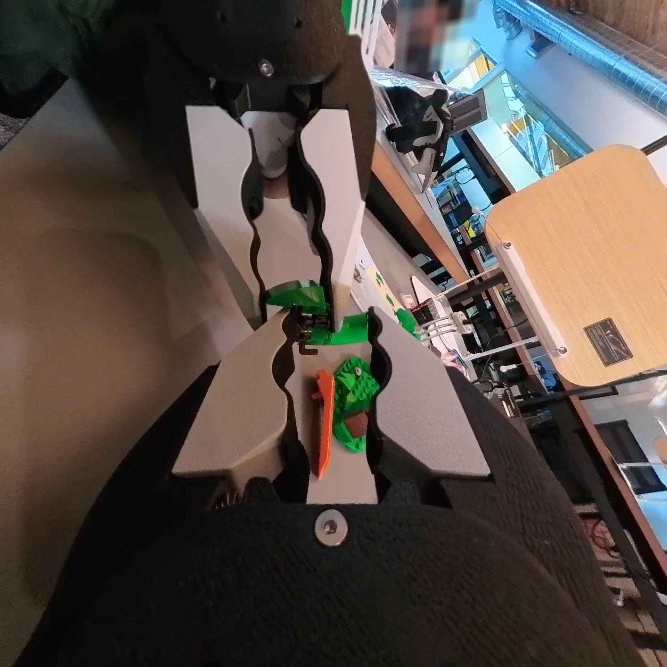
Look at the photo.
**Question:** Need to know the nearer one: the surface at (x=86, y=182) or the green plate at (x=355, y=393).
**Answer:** Going with the surface at (x=86, y=182).

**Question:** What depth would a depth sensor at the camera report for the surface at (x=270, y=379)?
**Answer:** Close to 8.8 cm.

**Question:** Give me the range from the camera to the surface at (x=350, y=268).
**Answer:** 13.8 cm from the camera.

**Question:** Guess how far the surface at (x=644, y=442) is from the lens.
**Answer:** Its depth is about 251.4 cm.

